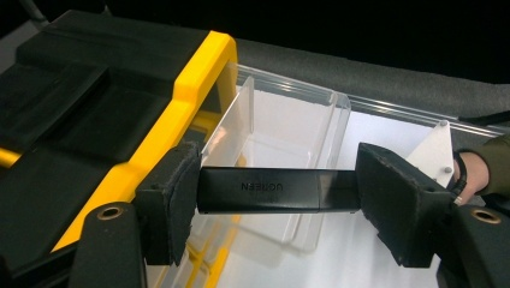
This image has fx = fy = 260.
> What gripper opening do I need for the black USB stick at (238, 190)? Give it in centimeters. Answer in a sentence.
A gripper closing on the black USB stick at (238, 190) needs an opening of about 1.5 cm.
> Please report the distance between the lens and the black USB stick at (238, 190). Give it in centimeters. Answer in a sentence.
The distance from the camera to the black USB stick at (238, 190) is 8.7 cm.
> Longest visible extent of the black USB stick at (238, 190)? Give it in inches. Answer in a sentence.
Lengthwise, the black USB stick at (238, 190) comes in at around 2.1 in.
